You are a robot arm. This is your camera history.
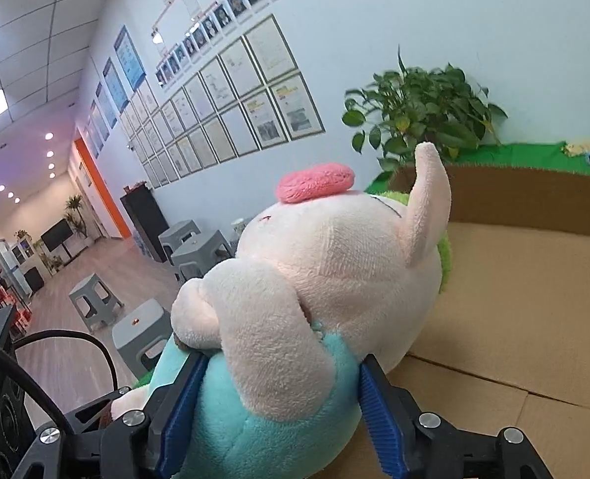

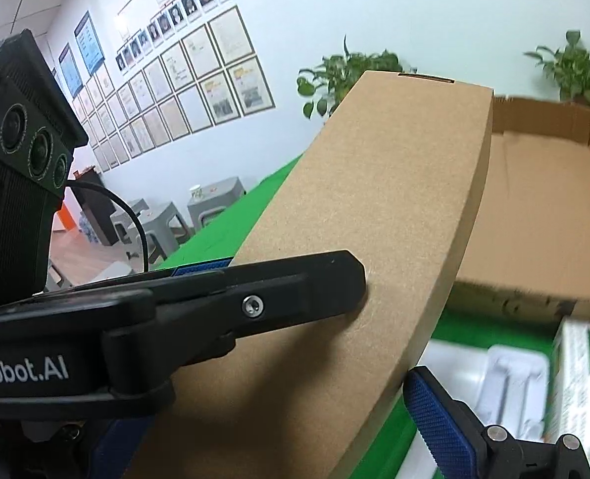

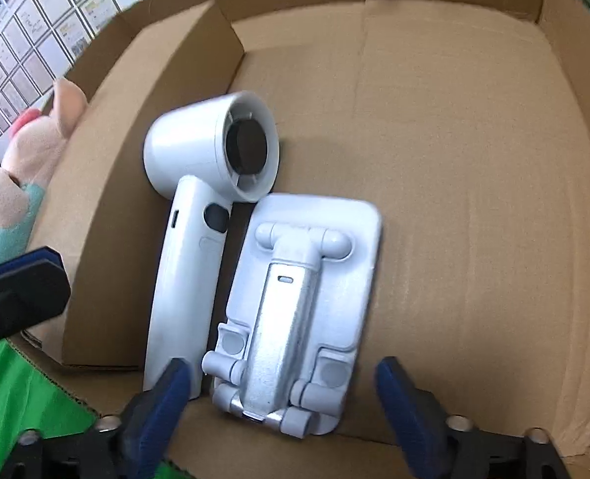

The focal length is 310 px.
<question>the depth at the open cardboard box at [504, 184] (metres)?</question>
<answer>0.15 metres.</answer>
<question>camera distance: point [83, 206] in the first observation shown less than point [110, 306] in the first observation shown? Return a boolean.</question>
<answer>False</answer>
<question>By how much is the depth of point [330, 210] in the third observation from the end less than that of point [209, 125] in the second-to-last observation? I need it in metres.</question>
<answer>1.82 metres.</answer>
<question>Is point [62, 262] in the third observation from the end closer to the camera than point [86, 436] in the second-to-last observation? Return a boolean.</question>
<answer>False</answer>
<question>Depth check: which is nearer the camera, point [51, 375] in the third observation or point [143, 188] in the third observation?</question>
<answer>Point [51, 375] in the third observation.</answer>
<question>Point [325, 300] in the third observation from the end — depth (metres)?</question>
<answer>0.10 metres.</answer>
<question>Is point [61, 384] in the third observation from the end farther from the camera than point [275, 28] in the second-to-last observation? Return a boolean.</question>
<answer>True</answer>
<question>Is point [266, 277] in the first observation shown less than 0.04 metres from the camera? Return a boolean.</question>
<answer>False</answer>
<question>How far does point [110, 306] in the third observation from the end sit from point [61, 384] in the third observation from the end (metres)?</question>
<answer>1.18 metres.</answer>
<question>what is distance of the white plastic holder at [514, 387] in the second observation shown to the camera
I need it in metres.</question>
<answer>0.18 metres.</answer>
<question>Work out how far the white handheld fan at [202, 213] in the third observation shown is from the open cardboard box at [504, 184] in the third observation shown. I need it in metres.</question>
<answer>0.17 metres.</answer>
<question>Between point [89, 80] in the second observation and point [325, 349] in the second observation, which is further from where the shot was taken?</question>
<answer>Point [89, 80] in the second observation.</answer>
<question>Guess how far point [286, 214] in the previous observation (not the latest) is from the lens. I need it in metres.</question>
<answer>0.13 metres.</answer>
